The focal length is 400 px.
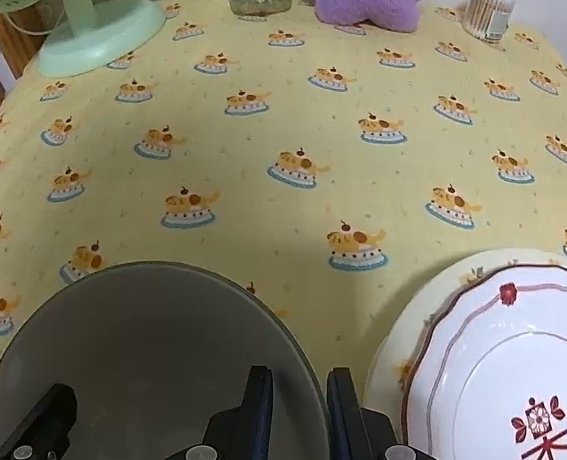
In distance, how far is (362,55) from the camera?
1.207 feet

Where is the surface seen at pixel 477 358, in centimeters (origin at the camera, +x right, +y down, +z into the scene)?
(9.7, 6.2, 17.3)

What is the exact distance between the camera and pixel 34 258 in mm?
249

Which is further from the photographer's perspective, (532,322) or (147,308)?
(532,322)

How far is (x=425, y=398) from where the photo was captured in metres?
0.148

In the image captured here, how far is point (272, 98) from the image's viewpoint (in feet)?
1.079

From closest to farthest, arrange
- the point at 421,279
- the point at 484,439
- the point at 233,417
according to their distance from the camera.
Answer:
1. the point at 233,417
2. the point at 484,439
3. the point at 421,279

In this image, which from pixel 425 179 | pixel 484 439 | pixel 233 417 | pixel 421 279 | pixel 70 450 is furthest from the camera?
pixel 425 179

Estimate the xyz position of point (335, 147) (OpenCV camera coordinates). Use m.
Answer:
(0.039, -0.063, 0.295)

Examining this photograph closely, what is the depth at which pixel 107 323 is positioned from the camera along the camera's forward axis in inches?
5.35

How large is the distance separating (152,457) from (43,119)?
0.344 m

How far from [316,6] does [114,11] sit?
25.4 cm

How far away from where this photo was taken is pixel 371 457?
0.074m

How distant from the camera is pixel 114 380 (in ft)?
0.464

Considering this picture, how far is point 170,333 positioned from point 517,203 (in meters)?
0.263

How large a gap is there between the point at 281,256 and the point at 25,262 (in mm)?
189

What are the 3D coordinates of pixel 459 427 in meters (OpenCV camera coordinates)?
(0.085, 0.094, 0.160)

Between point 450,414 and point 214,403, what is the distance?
109 millimetres

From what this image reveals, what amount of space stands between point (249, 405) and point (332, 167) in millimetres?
215

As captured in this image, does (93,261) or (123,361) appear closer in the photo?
(123,361)

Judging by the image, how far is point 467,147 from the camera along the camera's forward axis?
0.297m

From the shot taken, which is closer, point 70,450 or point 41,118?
point 70,450

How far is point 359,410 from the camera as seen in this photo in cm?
9.1
